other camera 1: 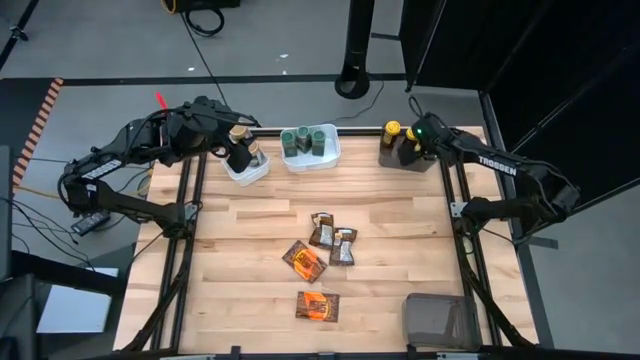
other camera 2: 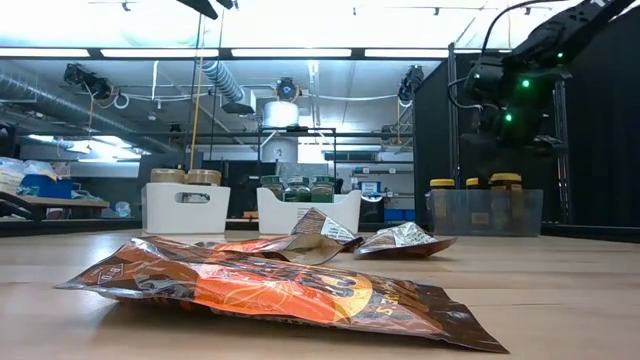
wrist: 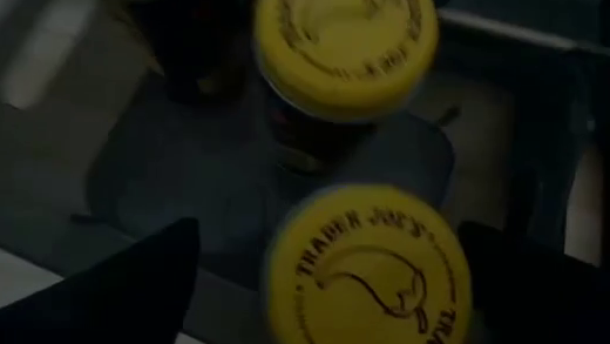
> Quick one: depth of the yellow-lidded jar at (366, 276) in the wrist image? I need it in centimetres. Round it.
8 centimetres.
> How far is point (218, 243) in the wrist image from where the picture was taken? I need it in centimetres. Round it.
19 centimetres.
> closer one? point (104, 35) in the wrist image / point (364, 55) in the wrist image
Point (364, 55) in the wrist image.
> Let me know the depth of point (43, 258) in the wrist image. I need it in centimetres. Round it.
19 centimetres.
